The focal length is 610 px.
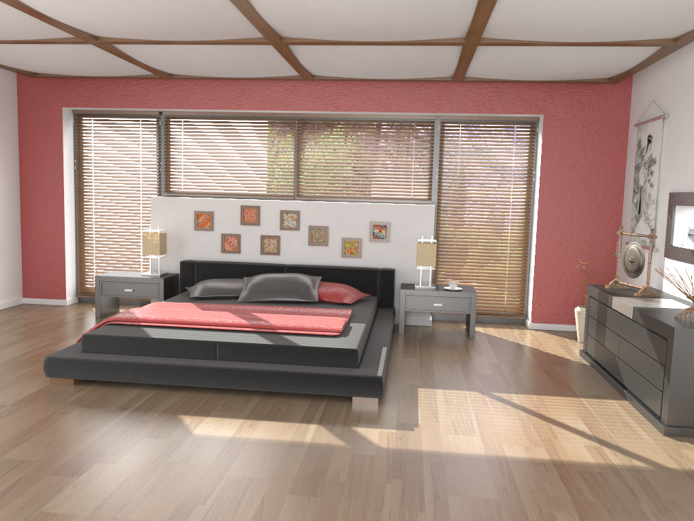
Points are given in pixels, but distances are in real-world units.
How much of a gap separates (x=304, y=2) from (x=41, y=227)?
14.8ft

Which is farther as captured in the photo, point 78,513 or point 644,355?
point 644,355

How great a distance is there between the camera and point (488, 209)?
20.6 feet

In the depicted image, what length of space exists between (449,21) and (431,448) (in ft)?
8.24

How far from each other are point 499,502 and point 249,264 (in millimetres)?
3947

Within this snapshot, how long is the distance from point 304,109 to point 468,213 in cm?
197

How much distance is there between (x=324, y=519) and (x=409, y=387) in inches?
70.2

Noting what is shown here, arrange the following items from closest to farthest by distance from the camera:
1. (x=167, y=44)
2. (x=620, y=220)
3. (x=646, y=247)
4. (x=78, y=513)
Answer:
(x=78, y=513) < (x=167, y=44) < (x=646, y=247) < (x=620, y=220)

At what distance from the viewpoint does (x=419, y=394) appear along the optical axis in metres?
3.98

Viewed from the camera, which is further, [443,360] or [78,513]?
[443,360]

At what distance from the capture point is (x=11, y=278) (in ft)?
21.2

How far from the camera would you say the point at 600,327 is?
4641 millimetres

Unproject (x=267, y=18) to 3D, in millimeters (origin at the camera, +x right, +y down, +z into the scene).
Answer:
(-498, -1518, 3841)

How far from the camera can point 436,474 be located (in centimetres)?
284

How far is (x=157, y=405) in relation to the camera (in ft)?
11.9

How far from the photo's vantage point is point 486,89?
592 cm

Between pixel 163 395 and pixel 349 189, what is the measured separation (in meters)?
3.20

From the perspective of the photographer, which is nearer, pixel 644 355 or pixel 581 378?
pixel 644 355

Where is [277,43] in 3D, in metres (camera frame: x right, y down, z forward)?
(-0.51, -1.58, 4.45)

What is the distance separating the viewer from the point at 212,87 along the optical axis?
620 cm

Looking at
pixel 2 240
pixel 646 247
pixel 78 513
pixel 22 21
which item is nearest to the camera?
pixel 78 513

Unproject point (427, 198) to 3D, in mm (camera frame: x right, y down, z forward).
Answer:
(827, -640, 6268)

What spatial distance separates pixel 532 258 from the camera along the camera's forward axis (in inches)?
242
